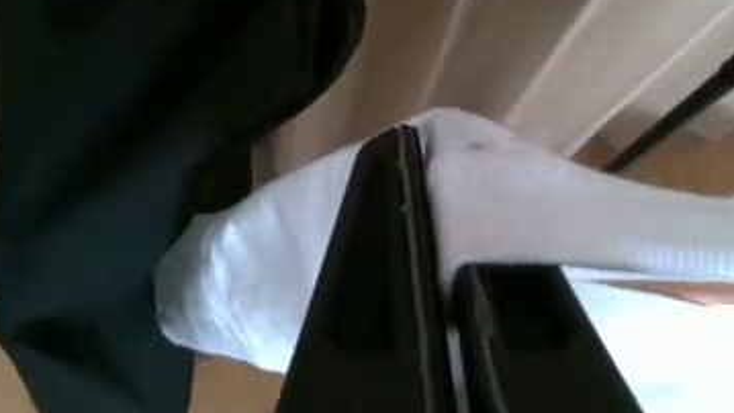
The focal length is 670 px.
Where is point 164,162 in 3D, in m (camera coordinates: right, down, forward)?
(-0.069, -0.015, 0.227)

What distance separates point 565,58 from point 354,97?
0.318 meters

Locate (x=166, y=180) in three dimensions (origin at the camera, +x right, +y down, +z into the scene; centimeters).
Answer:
(-6.9, -0.9, 23.1)

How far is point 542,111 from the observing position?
1110 millimetres

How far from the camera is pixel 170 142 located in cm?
22.8

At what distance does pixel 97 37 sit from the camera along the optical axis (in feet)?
0.636

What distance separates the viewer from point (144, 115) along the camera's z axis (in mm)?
223

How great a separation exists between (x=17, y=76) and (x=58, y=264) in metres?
0.065

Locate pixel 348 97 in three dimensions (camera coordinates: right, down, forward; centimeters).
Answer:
(-2.7, -17.0, 102.4)

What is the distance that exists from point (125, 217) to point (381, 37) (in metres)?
0.692

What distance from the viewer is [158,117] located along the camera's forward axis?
22.7 cm

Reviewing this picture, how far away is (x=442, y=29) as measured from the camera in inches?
33.89

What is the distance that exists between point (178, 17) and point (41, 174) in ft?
0.217

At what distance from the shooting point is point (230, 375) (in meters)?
1.179

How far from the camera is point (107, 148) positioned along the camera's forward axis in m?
0.215

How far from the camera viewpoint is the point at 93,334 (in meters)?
0.262

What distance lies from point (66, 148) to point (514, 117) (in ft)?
3.239

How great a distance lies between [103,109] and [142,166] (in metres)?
0.025
